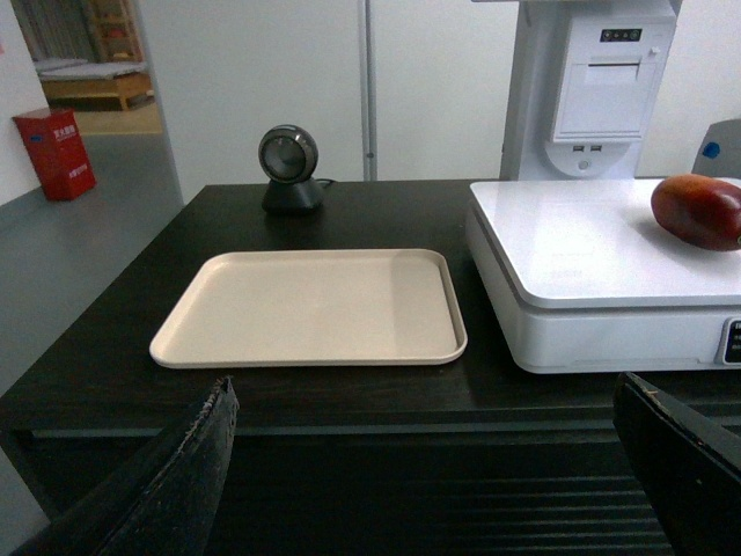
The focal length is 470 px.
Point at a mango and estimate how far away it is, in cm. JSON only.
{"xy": [699, 211], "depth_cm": 40.2}
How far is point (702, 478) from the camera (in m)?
0.08
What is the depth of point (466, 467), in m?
0.40
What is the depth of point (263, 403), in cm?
39.6
